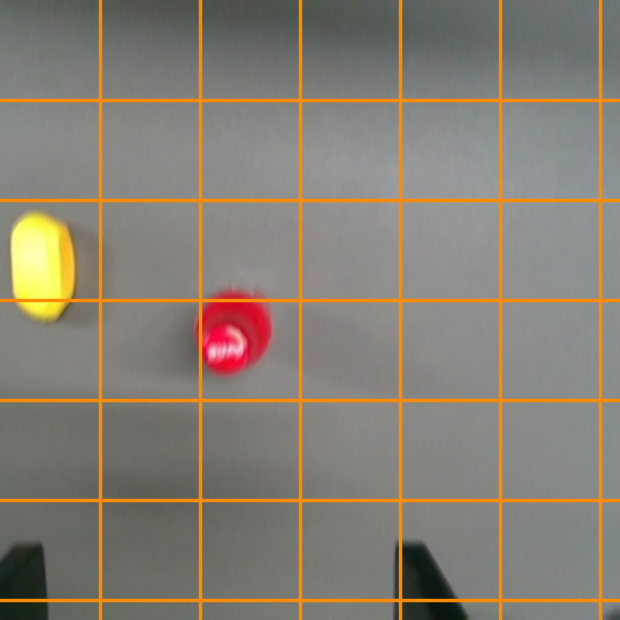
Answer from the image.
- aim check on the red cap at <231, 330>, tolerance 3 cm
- No
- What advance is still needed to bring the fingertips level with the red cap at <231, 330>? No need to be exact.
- 17 cm
